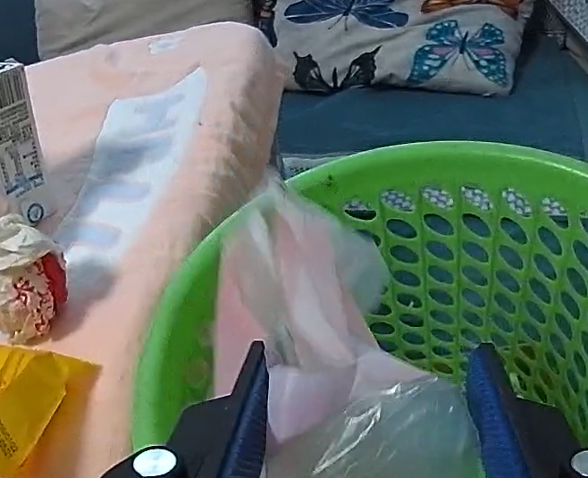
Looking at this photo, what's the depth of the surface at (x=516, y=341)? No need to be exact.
Roughly 36 cm from the viewpoint.

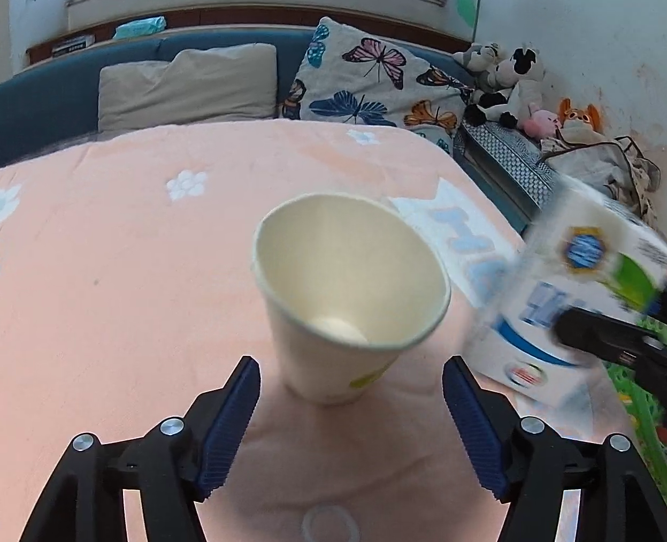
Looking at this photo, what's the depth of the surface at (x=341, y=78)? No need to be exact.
Roughly 87 cm from the viewpoint.

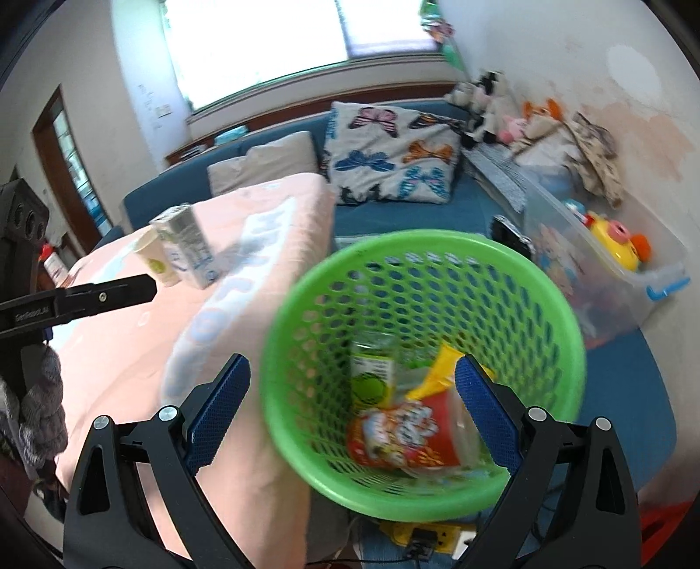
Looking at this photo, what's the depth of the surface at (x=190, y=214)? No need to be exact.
Roughly 28 cm from the viewpoint.

